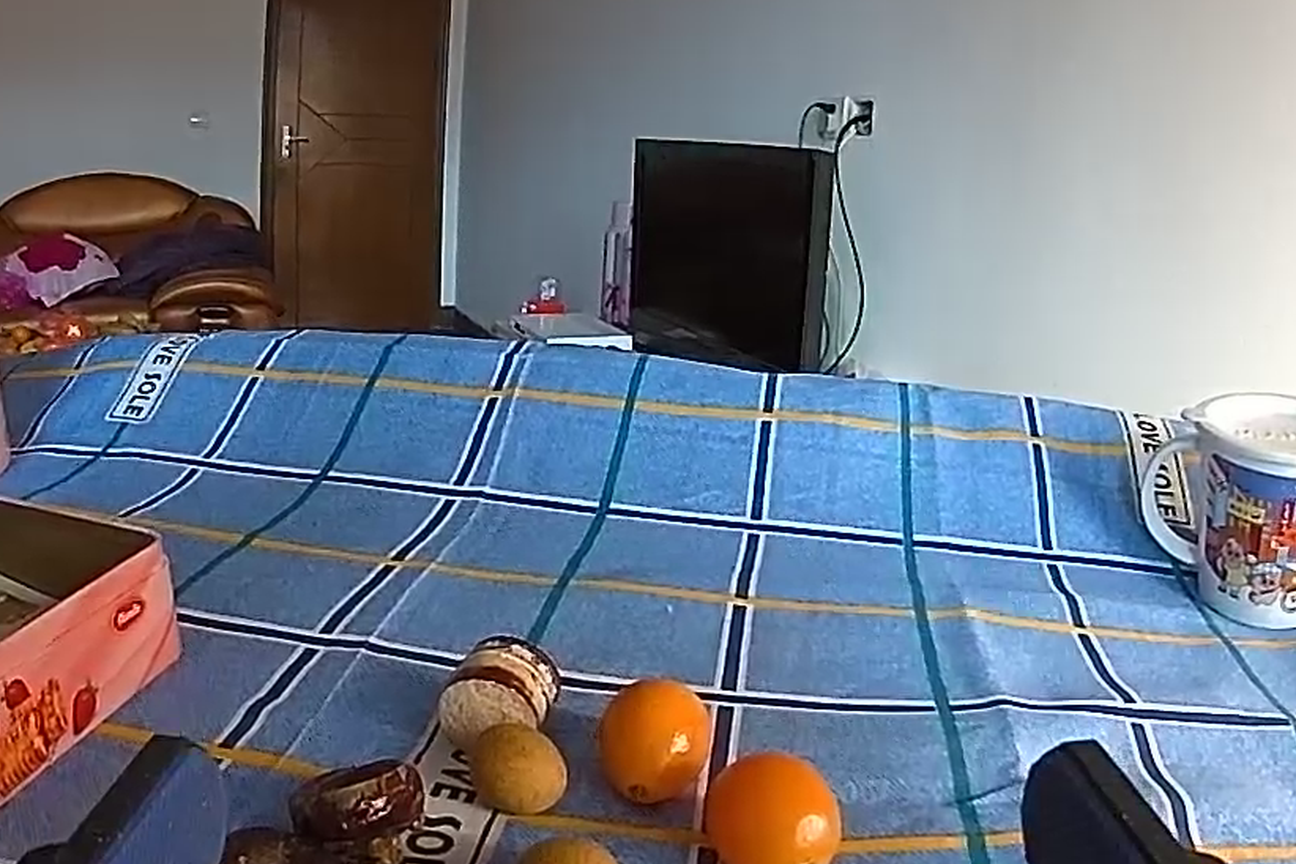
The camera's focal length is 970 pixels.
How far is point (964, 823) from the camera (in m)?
0.263
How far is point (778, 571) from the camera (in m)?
0.440
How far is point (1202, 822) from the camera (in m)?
0.258
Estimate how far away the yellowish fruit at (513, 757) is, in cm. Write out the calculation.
True size ≈ 2.8 cm
Opposite edges: (502, 723), (532, 813)
Size in the image = √((532 - 502)² + (813 - 723)²) = 95 px
Distance from the camera = focal length × true size / size in the image = 970 × 2.8 / 95 = 28.6 cm
